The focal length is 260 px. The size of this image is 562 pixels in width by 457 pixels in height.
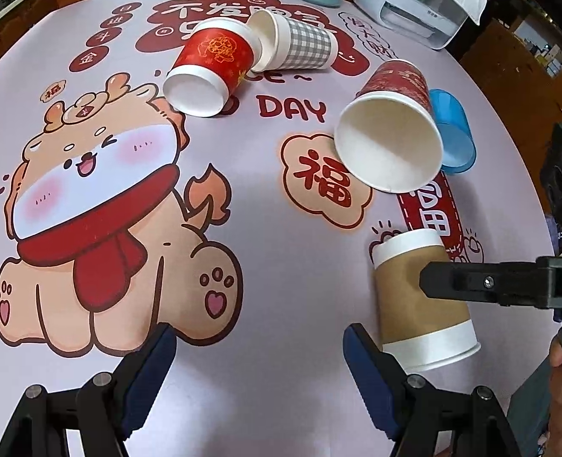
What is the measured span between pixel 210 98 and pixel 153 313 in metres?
0.164

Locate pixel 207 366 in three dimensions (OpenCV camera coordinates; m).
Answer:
(-0.044, 0.083, 0.139)

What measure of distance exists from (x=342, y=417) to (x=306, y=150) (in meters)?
0.211

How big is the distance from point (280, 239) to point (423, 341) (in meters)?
0.115

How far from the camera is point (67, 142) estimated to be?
16.9cm

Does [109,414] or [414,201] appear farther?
[414,201]

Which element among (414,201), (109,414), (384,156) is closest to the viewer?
(109,414)

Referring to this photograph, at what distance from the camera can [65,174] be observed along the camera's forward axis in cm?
15.9

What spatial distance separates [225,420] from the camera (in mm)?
128

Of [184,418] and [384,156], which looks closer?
[184,418]

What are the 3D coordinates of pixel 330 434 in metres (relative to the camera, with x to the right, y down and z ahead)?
(0.038, 0.140, 0.138)

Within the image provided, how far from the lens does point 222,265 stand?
0.165 metres

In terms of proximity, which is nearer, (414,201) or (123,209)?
(123,209)

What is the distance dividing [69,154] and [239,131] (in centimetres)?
15.2

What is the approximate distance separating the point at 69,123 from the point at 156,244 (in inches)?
6.60

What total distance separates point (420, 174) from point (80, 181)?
0.269 metres

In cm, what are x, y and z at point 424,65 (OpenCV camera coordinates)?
(30.3, -34.6, 40.8)

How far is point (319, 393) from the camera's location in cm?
14.9

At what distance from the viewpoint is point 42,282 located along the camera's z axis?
0.413 ft

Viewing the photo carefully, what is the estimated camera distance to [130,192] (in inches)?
6.60

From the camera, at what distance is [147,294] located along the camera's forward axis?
146 millimetres

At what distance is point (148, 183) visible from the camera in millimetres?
174

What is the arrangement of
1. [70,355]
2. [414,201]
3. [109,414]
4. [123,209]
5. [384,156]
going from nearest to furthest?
[109,414] → [70,355] → [123,209] → [384,156] → [414,201]
